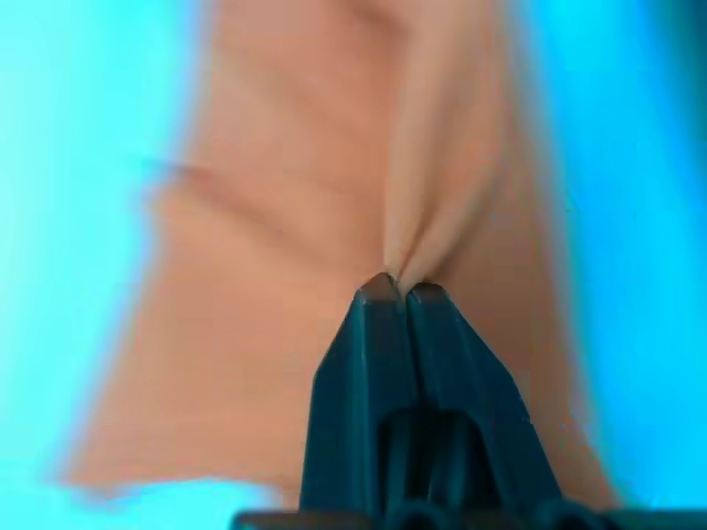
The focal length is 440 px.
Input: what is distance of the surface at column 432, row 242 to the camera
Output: 9.3cm
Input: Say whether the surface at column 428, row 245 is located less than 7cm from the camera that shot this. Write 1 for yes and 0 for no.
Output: 0
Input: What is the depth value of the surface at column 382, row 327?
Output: 7.2cm
